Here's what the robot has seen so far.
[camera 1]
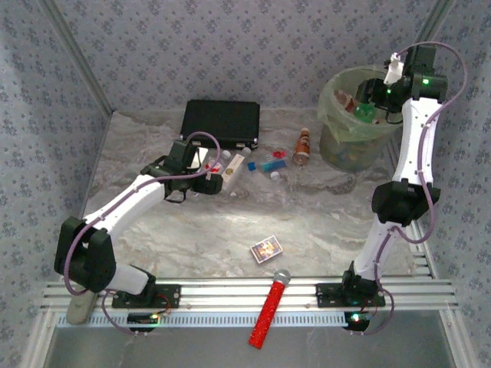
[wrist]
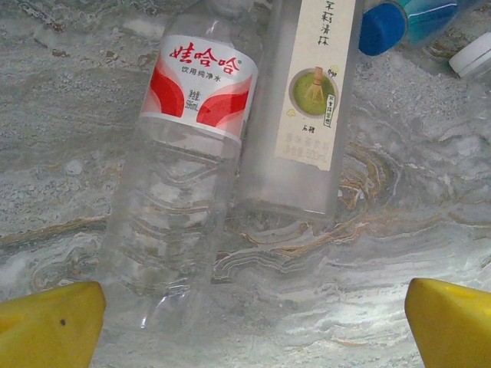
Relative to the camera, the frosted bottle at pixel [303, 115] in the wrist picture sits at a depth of 16.8 centimetres.
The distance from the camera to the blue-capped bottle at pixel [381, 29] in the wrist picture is 20.1 centimetres.
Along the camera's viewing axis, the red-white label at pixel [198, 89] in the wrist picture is 15.7 centimetres out.
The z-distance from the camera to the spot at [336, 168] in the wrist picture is 17.1 centimetres.
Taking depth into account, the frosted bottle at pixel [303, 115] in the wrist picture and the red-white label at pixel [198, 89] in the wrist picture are 5.9 centimetres apart.
